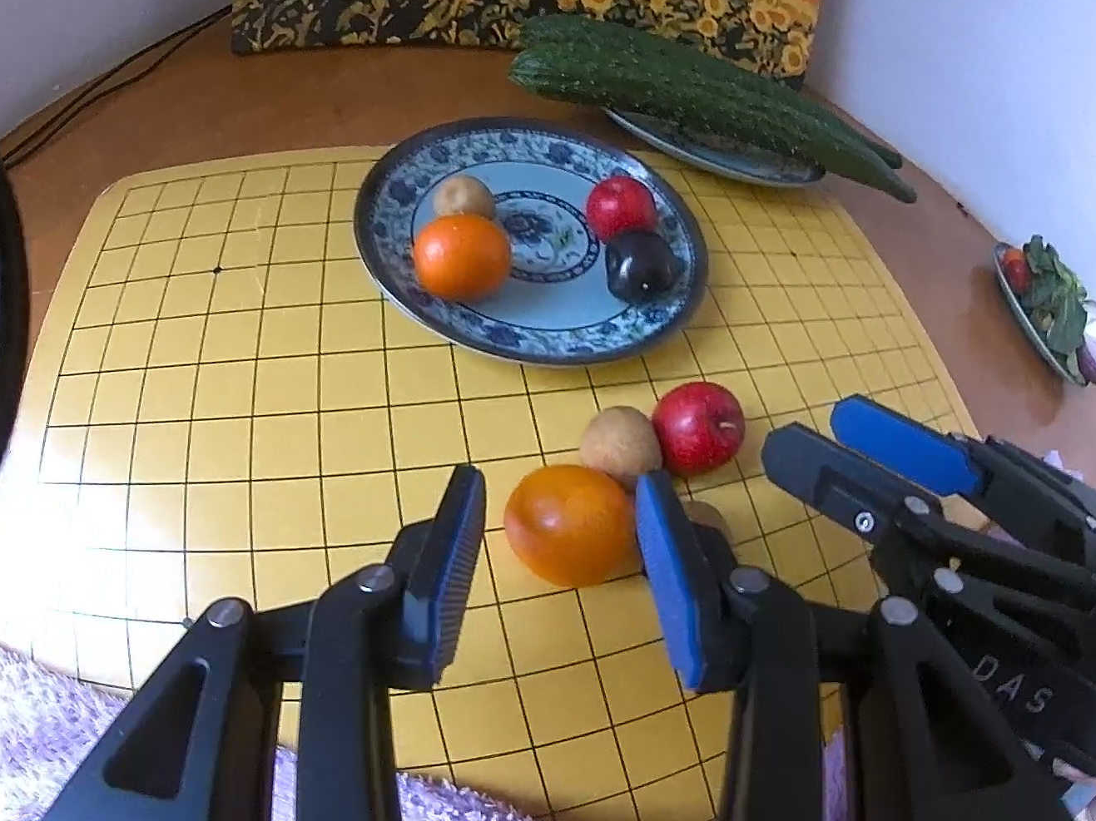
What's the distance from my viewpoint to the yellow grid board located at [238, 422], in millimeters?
141
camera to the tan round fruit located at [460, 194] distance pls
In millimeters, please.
186
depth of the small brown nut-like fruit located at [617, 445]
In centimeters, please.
14.4
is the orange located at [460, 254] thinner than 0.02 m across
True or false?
false
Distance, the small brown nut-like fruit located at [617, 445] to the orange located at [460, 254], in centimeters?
7.8
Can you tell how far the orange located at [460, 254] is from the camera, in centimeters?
16.1
